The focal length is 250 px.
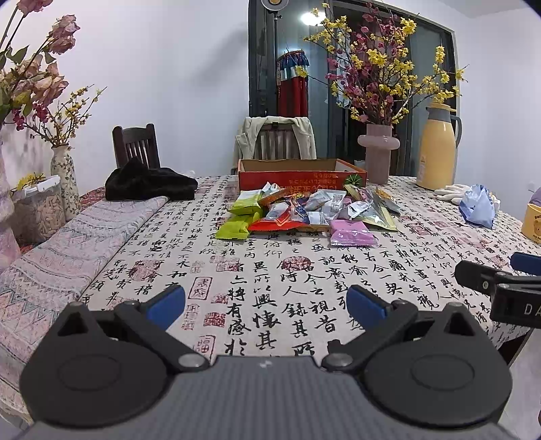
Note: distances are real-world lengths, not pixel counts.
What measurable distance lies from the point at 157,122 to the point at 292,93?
89.7 cm

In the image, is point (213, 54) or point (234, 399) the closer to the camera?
point (234, 399)

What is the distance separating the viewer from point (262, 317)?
0.798 feet

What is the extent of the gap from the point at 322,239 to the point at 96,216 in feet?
1.574

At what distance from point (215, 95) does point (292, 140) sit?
0.860 meters

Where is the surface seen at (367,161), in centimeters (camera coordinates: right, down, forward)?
(34.4, -21.6, 80.1)

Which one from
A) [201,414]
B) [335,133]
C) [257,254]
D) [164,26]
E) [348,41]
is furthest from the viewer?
[335,133]

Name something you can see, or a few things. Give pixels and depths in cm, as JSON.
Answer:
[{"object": "red cardboard box", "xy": [301, 174], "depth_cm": 58.9}]

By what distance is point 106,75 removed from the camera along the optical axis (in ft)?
2.458

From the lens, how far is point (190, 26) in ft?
5.197

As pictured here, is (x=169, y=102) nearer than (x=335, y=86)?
No

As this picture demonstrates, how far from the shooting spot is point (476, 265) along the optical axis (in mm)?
129

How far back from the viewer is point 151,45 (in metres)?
1.109

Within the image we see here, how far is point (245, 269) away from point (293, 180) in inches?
12.87

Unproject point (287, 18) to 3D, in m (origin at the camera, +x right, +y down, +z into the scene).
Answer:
(0.189, -1.885, 1.745)

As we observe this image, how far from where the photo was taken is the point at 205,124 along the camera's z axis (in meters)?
1.948

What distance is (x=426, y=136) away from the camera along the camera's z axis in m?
0.709

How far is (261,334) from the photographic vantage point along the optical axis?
8.75 inches
